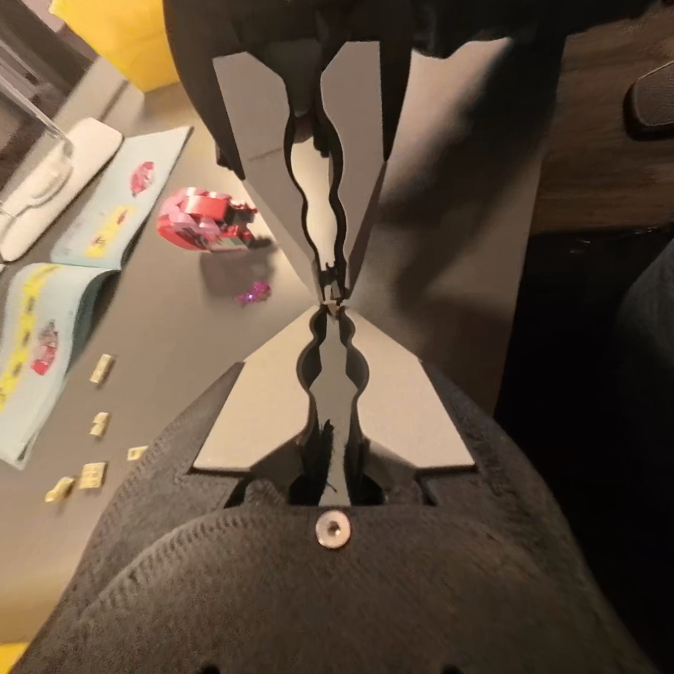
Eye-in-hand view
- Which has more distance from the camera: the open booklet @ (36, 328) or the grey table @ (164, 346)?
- the open booklet
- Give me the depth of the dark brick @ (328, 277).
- 0.142 m
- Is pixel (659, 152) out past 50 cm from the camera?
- yes
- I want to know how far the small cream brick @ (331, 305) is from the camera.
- 0.142 m
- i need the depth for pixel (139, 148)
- 0.359 m
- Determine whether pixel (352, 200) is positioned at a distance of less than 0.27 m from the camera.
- yes
